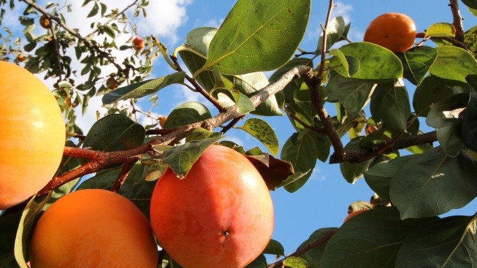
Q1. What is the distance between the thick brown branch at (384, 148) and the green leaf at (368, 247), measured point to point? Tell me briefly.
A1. Roughly 16.4 centimeters in a straight line.

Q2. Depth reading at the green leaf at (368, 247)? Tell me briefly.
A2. 49.7 centimeters, roughly.

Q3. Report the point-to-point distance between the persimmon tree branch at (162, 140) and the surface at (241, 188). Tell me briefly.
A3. ~6.4 centimeters

